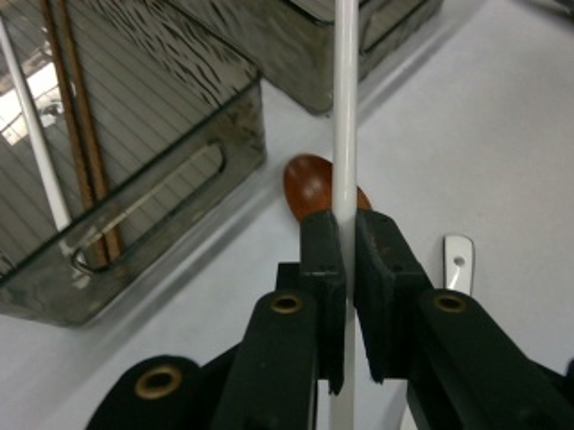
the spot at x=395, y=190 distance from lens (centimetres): 24.1
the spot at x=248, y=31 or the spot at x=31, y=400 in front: spot at x=31, y=400
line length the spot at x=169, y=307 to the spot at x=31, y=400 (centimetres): 7.8
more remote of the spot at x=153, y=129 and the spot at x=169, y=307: spot at x=153, y=129
